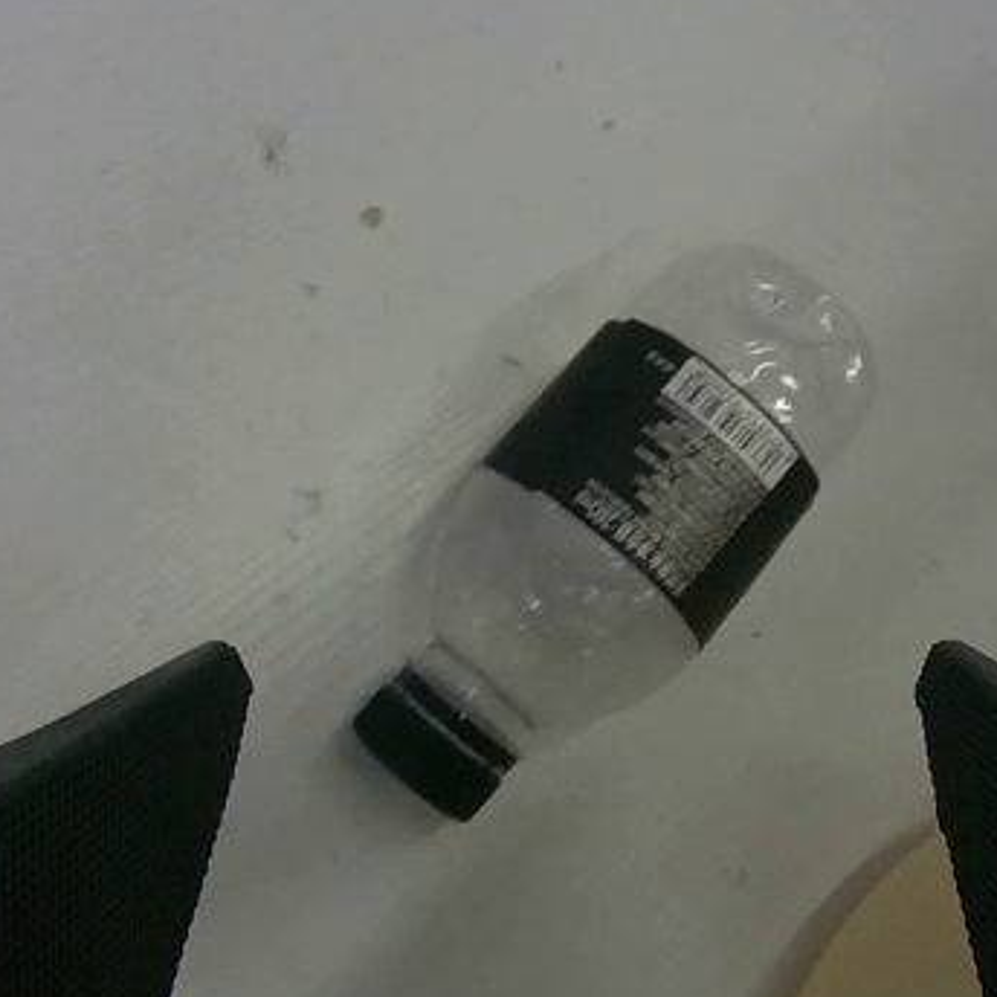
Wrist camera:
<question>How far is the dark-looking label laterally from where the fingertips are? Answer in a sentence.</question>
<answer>Measured sideways from the fingers, the position of the dark-looking label is 0.013 m right.</answer>
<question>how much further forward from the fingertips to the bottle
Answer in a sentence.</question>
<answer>Moving straight along its axis, the tool tip reaches the level of the bottle after 0.066 m.</answer>
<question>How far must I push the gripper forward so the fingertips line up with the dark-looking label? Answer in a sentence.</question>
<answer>To be level with the dark-looking label, the gripper must still advance 0.078 m.</answer>
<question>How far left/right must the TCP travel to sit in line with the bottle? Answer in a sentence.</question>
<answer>Seen from the wrist camera, the bottle is offset from the fingertips by 0.007 m right.</answer>
